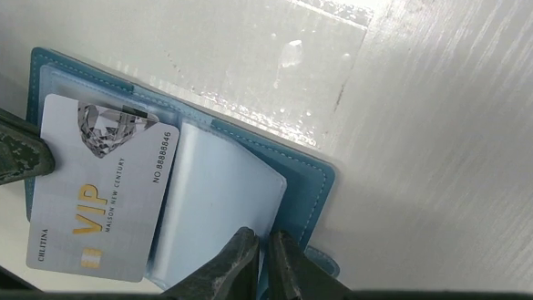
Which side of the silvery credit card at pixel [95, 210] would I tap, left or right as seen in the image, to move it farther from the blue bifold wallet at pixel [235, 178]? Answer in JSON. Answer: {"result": "right"}
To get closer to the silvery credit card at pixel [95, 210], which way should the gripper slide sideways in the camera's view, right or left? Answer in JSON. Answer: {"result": "left"}
